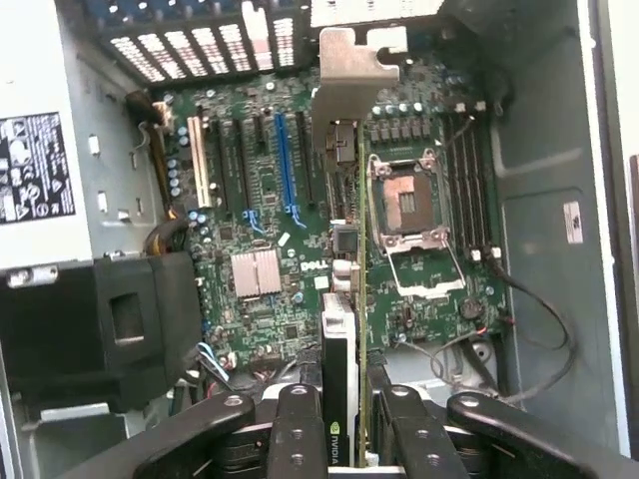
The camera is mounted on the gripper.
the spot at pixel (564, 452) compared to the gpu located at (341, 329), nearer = the spot at pixel (564, 452)
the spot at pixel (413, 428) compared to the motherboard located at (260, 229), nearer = the spot at pixel (413, 428)
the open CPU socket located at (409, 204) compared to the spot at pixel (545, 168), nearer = the spot at pixel (545, 168)
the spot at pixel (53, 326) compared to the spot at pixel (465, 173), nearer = the spot at pixel (53, 326)
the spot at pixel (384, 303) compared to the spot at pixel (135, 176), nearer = the spot at pixel (135, 176)
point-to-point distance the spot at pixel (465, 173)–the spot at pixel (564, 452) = 34.9 cm
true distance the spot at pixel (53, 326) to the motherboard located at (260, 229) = 19.4 cm
